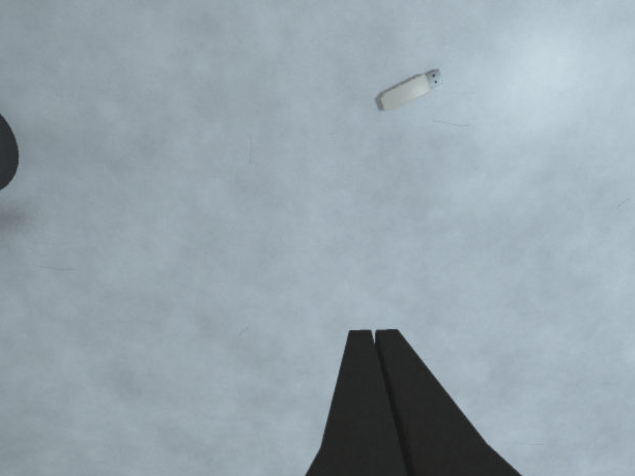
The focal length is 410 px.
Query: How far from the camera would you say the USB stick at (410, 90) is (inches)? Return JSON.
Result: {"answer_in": 13.4}
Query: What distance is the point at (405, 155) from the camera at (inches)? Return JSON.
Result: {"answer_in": 14.4}
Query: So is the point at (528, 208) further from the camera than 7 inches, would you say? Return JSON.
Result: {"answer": true}
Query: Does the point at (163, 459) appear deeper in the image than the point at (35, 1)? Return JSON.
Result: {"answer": true}
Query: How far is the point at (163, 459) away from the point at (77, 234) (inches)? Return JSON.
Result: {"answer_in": 11.0}
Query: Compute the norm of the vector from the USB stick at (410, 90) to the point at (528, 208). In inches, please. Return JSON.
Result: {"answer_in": 6.3}
